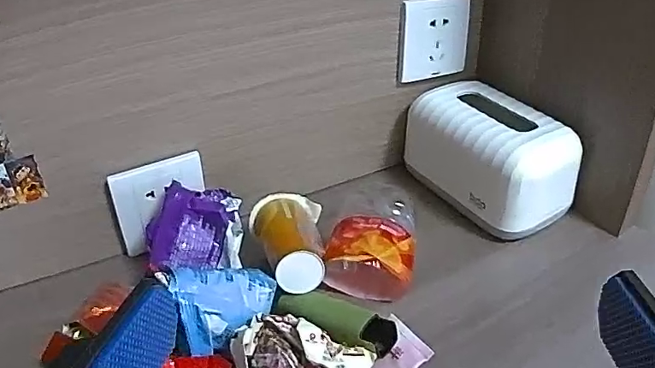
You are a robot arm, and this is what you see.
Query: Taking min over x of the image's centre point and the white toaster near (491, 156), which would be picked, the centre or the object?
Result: The centre.
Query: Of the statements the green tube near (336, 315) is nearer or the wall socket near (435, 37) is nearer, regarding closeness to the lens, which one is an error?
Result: The wall socket is nearer.
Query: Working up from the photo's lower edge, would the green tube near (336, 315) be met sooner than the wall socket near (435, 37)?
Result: Yes.
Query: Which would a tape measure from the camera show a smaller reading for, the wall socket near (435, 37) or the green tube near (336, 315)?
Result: The green tube.
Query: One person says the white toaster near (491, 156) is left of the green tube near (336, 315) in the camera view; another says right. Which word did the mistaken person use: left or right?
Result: Left.
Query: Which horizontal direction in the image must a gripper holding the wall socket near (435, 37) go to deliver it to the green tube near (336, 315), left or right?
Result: Left.
